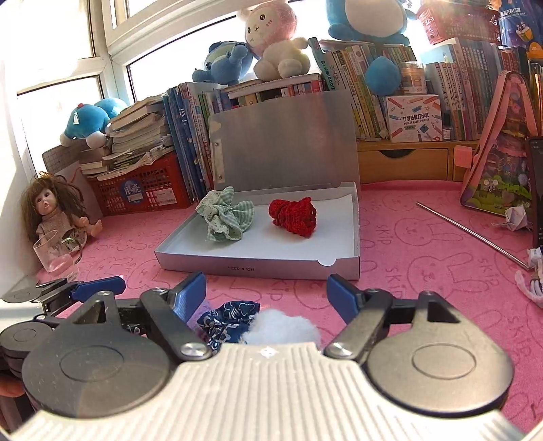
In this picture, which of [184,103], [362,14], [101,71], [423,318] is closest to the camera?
[423,318]

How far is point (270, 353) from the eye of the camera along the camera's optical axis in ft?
0.178

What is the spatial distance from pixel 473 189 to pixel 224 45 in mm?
632

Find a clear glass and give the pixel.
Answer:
(54, 253)

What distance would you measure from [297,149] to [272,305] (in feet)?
1.052

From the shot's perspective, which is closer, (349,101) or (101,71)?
(349,101)

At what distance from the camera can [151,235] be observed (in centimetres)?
49.9

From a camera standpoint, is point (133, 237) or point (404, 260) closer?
point (404, 260)

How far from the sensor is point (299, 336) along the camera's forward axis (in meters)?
0.167

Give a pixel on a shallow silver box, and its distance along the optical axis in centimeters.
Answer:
(258,268), 30.4 centimeters

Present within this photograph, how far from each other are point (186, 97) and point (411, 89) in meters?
0.482

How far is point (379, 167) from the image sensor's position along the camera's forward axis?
0.468m

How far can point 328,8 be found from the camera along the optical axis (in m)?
0.404

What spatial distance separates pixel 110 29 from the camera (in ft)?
1.961

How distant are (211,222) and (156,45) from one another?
688 mm

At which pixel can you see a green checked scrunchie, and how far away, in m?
[227, 217], 0.409 m

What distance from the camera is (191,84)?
19.71 inches

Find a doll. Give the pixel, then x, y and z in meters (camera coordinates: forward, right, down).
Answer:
[54, 214], at (0.472, -0.544, -0.004)

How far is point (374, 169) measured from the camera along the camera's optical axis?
0.473 m

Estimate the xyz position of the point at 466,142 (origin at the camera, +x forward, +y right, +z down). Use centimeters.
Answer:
(38.5, 40.6, -15.0)

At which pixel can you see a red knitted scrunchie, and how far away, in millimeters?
(294, 217), 370 millimeters

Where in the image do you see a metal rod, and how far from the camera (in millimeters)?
[472, 233], 279 millimeters

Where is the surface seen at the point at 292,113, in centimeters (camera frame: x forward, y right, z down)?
(47.4, 4.7, -20.5)
